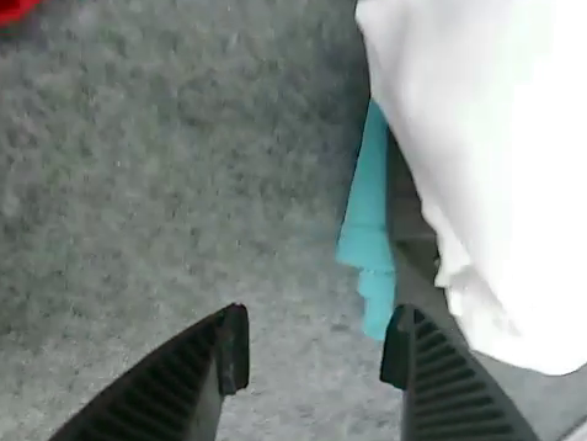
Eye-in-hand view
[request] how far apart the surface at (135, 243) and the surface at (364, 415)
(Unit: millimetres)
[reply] 148 millimetres.
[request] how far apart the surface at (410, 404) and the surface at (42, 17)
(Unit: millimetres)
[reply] 173 millimetres.
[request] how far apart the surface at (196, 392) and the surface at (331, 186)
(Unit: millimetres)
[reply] 153 millimetres.
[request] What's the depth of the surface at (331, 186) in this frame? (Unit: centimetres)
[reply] 24.2 centimetres.
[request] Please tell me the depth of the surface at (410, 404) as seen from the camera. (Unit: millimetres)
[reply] 96 millimetres.
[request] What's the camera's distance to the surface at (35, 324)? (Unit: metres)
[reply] 0.215 metres.
